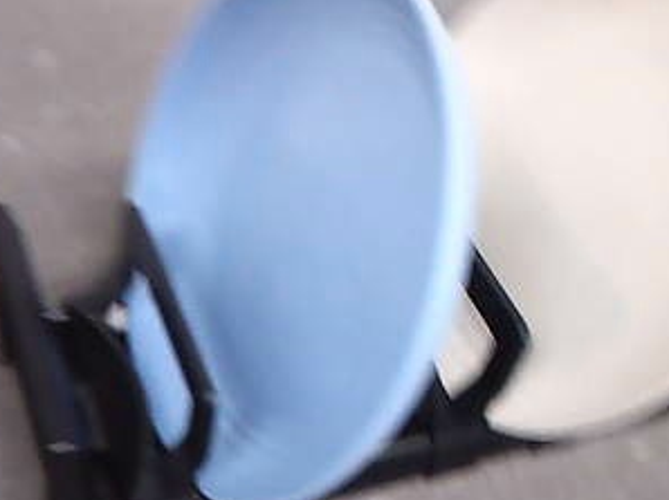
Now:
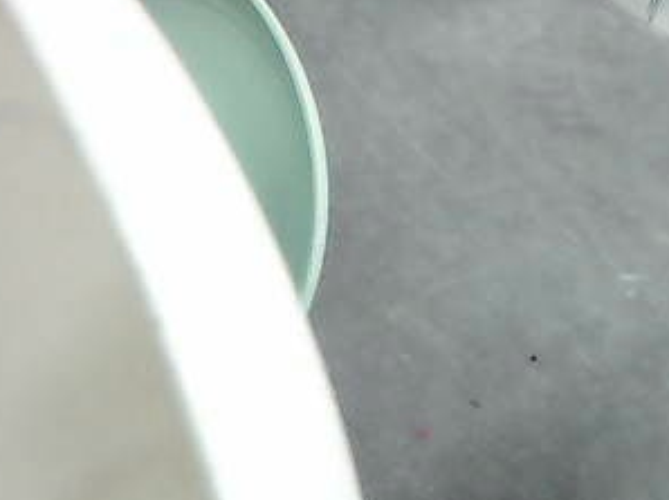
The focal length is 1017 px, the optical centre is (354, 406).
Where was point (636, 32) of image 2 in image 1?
out of view
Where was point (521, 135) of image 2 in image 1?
out of view
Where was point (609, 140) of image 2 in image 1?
out of view
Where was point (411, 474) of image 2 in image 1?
out of view
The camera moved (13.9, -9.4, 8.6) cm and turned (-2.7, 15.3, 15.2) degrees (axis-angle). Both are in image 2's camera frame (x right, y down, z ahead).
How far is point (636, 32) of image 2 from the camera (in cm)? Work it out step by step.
In image 1: out of view, so can't triangulate
Depth by eye ≈ 81.7 cm
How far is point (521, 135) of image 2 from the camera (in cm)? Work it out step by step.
In image 1: out of view, so can't triangulate
Depth by eye ≈ 68.7 cm
